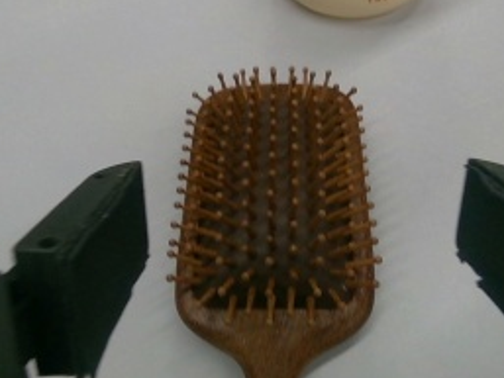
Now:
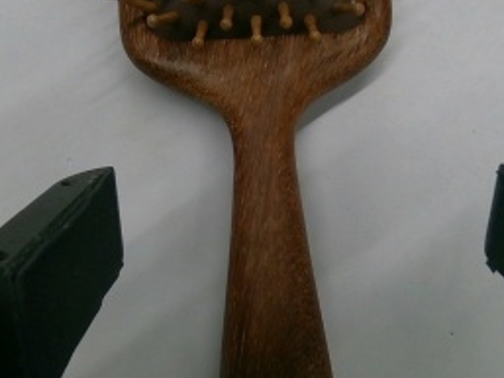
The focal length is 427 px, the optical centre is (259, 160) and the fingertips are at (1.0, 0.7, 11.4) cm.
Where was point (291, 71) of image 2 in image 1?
[295, 339]
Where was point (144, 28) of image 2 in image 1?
[192, 295]
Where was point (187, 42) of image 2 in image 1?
[222, 310]
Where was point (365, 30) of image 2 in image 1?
[352, 306]
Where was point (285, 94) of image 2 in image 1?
[289, 358]
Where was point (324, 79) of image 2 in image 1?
[320, 345]
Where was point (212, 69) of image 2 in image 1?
[238, 333]
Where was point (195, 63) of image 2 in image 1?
[226, 326]
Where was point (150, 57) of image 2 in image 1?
[194, 316]
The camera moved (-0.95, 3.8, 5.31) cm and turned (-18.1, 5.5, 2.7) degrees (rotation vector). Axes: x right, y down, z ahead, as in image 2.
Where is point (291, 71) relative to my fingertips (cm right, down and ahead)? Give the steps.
Match in image 1: (295, 339)
Lens distortion: small
Corrected for the turn = (295, 339) rotated by (18.1, -5.5, -2.7) degrees = (257, 193)
Shift in y = 193 - 71 = 122 px
Pixels from centre = 193 - 160 = 33 px
Depth = (focal length * move down - pixels from centre * move ahead) / shift = (427 * 3.8 - 33 * 5.31) / 122 = (1622.6 - 175.23) / 122 = 1447.37 / 122 = 11.9 cm
Right of the camera = (x - centre x) * depth / focal length = (291 - 259) * 11.9 / 427 = 0.9 cm
Down from the camera = (y - centre y) * depth / focal length = (71 - 160) * 11.9 / 427 = -2.5 cm
Offset = (right, down, depth) - fingertips = (0.9, -2.5, 11.9) - (1.0, 0.7, 11.4) = (-0.1, -3.2, 0.5) cm
Between the fingers? no
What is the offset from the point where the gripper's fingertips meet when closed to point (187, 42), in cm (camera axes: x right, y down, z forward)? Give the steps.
Match in image 1: (222, 310)
Lens distortion: small
Corrected for the turn = (222, 310) rotated by (18.1, -5.5, -2.7) degrees = (187, 173)
Shift in y = 173 - 42 = 131 px
Pixels from centre = 173 - 160 = 13 px
Depth = (focal length * move down - pixels from centre * move ahead) / shift = (427 * 3.8 - 13 * 5.31) / 131 = (1622.6 - 69.03) / 131 = 1553.57 / 131 = 11.9 cm
Right of the camera = (x - centre x) * depth / focal length = (187 - 259) * 11.9 / 427 = -2.0 cm
Down from the camera = (y - centre y) * depth / focal length = (42 - 160) * 11.9 / 427 = -3.3 cm
Offset = (right, down, depth) - fingertips = (-2.0, -3.3, 11.9) - (1.0, 0.7, 11.4) = (-3.0, -4.0, 0.5) cm
Between the fingers? no
